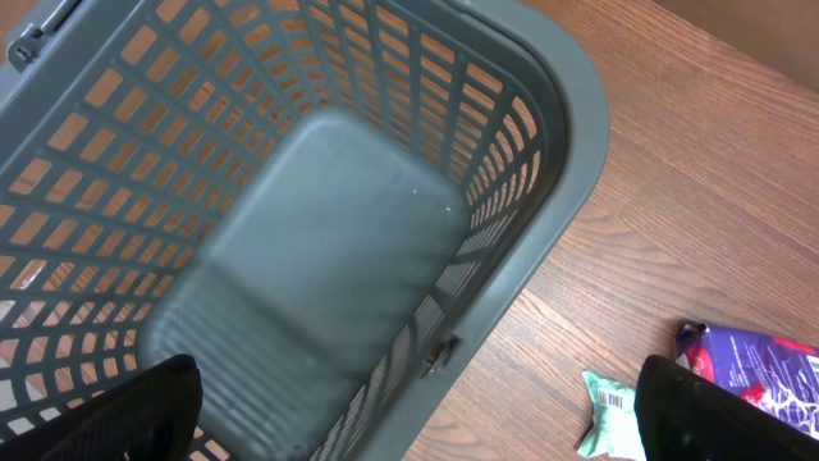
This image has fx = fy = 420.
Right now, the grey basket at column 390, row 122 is 36 cm from the gripper tips.
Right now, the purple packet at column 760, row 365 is 43 cm from the gripper tips.
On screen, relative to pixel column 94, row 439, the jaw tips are higher.
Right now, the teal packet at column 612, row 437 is 42 cm from the gripper tips.
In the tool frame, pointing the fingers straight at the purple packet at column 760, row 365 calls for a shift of 32 cm right and 20 cm down.
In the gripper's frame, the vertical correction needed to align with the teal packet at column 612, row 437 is 30 cm down.
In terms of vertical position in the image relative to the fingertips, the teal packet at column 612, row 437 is further down.
